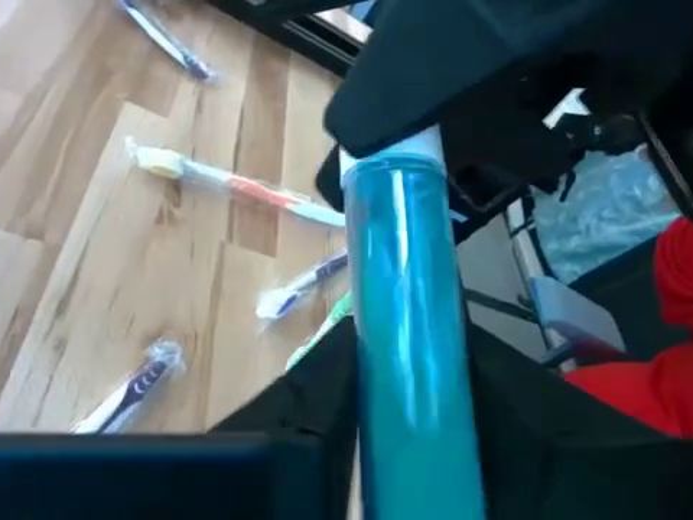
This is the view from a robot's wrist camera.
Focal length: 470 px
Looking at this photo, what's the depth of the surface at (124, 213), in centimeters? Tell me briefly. The surface at (124, 213) lies at roughly 31.9 centimeters from the camera.
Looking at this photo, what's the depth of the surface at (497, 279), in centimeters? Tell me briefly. The surface at (497, 279) lies at roughly 246.5 centimeters from the camera.
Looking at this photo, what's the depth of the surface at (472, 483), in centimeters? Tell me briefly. The surface at (472, 483) lies at roughly 7.8 centimeters from the camera.
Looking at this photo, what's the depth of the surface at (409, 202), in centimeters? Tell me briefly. The surface at (409, 202) lies at roughly 9.1 centimeters from the camera.
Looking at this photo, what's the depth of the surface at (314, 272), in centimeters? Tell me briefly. The surface at (314, 272) lies at roughly 37.7 centimeters from the camera.
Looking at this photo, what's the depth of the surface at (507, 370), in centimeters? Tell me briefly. The surface at (507, 370) lies at roughly 7.6 centimeters from the camera.
